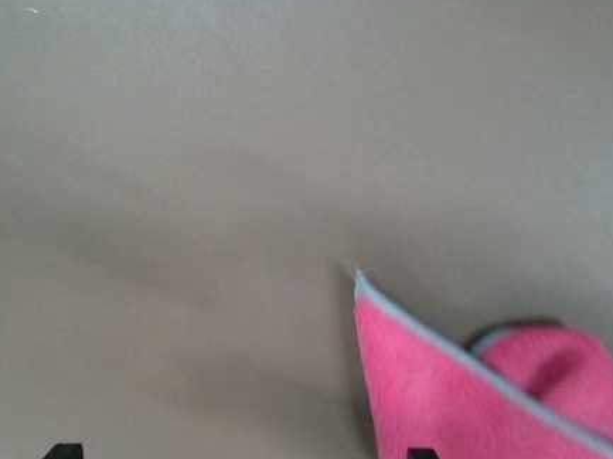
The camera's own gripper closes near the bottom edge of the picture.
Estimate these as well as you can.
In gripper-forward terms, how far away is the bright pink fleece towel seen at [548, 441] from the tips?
8.4 centimetres forward.
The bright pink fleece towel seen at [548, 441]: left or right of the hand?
Right, that's it.
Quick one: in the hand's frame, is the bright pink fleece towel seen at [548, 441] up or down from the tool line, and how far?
Shift 3.5 centimetres down.
